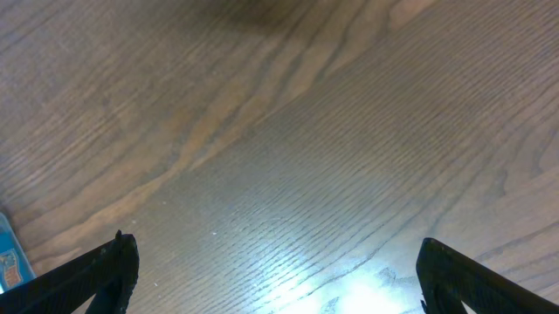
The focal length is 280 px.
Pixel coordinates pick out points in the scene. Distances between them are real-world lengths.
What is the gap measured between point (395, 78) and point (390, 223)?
133 mm

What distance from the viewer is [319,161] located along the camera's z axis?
26.3cm

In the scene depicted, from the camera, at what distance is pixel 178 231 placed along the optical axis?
0.277 m

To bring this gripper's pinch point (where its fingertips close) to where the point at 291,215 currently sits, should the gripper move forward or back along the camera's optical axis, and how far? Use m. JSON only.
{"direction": "forward", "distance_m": 0.175}

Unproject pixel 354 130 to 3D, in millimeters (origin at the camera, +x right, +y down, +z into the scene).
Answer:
(70, -23, 258)

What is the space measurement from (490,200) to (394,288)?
121 mm

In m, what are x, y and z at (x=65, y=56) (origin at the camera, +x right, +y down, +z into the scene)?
(-0.199, -0.094, 0.264)

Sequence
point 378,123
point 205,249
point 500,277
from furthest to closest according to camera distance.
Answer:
point 205,249
point 378,123
point 500,277

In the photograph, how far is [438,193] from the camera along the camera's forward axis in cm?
26.0

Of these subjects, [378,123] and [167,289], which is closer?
[378,123]

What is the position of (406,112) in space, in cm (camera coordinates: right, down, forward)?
(11.7, -3.8, 25.4)

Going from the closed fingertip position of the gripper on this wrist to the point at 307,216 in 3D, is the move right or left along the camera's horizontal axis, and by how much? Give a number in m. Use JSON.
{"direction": "right", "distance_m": 0.029}

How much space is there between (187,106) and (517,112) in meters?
0.297

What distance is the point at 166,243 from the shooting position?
279 millimetres

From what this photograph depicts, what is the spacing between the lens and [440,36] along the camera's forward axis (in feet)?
0.805

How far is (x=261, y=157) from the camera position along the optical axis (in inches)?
10.42

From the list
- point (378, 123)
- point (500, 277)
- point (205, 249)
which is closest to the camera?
point (500, 277)

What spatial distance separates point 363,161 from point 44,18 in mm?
324

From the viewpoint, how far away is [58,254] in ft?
0.937

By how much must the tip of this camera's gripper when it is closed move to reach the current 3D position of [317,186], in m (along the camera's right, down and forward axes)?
(0.038, -0.006, 0.170)

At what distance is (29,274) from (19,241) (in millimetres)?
35

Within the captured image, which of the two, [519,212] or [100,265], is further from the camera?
[519,212]

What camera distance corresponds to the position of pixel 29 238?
285 mm

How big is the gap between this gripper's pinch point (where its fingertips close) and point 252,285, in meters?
0.208

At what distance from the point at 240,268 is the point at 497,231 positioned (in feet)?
0.803

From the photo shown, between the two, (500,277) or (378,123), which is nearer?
(500,277)

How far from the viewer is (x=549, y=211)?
0.842 feet
